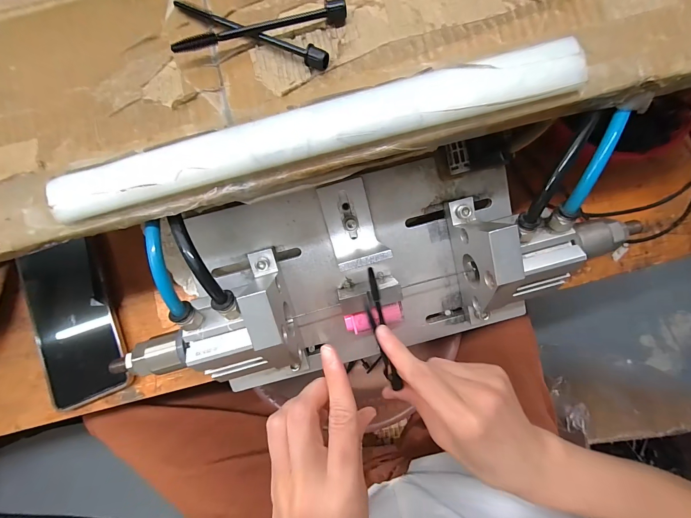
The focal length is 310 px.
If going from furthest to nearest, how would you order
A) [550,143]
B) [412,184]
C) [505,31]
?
1. [550,143]
2. [412,184]
3. [505,31]

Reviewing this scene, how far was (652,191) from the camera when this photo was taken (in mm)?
304

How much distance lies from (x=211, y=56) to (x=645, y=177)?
40.3 cm

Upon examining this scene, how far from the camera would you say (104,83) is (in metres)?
0.184

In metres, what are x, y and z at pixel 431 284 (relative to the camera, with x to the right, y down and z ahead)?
(0.076, 0.023, 0.272)

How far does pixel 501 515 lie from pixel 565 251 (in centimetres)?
28.8

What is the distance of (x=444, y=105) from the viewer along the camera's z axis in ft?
0.519

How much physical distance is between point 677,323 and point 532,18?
135.1cm

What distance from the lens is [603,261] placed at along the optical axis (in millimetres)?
296

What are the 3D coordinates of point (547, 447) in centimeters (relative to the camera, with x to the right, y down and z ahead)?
(14.2, 13.2, 21.4)

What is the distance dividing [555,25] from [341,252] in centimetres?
19.2

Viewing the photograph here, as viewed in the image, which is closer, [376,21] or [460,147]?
[376,21]

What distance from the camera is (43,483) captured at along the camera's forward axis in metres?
1.123

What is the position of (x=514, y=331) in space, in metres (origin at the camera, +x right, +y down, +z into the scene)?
(0.239, 0.102, 0.432)

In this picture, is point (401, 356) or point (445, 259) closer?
point (401, 356)

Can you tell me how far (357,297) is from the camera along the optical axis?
24.0cm

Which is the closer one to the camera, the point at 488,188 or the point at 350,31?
the point at 350,31

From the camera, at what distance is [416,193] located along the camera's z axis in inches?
10.10

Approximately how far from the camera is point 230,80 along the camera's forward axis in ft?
0.594

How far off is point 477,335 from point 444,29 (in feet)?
1.288

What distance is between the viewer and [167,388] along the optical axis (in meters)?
0.298

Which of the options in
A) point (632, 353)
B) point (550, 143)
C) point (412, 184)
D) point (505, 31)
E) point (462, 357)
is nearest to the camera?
point (505, 31)

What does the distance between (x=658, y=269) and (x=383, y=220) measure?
1416 mm
